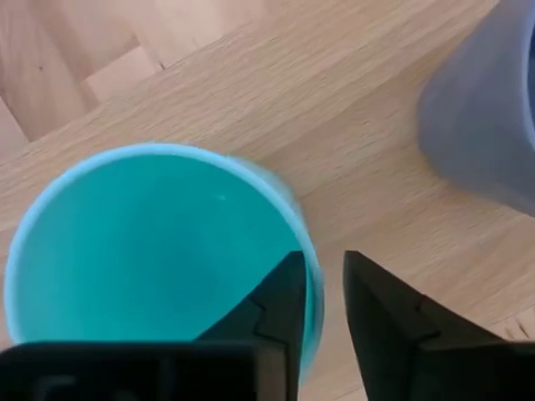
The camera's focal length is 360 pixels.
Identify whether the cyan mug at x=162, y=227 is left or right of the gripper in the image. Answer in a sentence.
In this image, the cyan mug at x=162, y=227 sits on the gripper's left.
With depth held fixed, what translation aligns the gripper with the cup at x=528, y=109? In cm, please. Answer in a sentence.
The sideways and vertical offset from the gripper's axis to the cup at x=528, y=109 is 4.3 centimeters to the right and 4.7 centimeters up.
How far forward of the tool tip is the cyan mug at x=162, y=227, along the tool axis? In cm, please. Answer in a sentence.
In the pointing direction, the distance still to close between the jaws and the cyan mug at x=162, y=227 is 5.3 centimeters.
